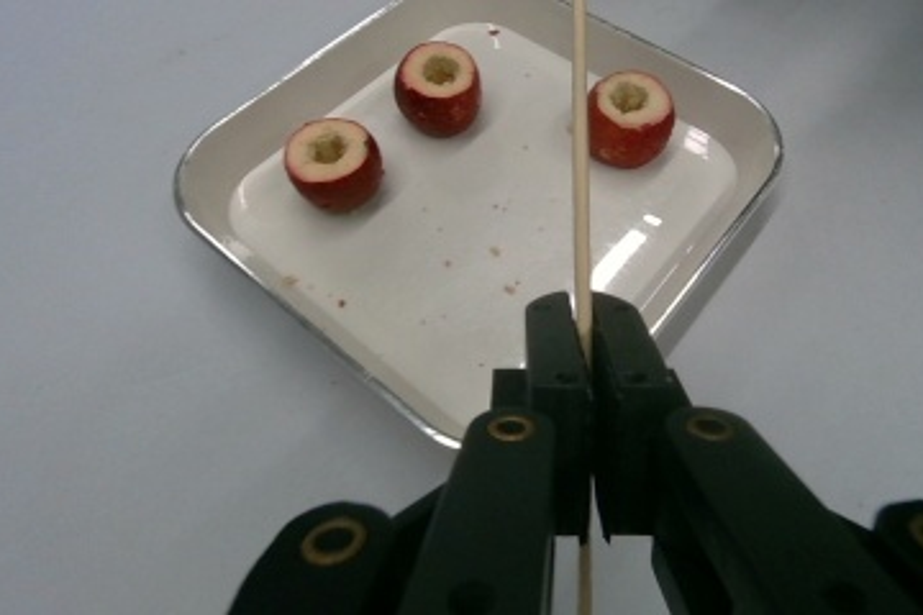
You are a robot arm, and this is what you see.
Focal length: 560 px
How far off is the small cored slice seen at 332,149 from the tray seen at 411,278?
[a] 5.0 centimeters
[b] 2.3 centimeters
[a]
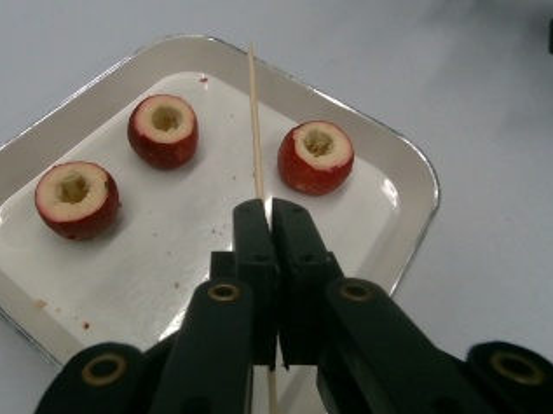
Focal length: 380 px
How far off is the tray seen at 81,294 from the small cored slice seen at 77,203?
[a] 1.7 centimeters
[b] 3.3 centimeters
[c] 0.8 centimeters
[b]
